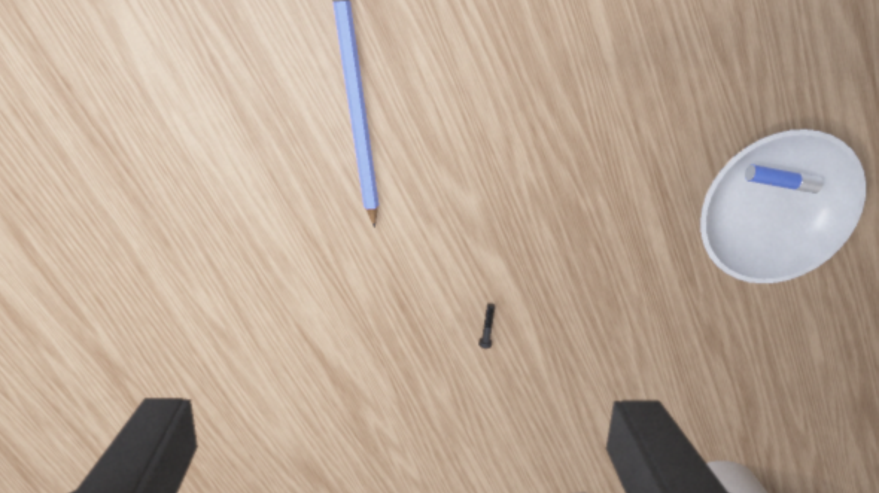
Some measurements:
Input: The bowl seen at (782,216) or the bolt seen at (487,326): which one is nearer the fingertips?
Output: The bolt.
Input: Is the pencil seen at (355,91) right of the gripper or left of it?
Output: Left.
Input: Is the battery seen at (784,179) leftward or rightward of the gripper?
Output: Right.
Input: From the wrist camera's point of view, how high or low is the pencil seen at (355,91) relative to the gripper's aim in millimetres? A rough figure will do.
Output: 29 millimetres up.
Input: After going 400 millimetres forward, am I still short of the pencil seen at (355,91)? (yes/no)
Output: No.
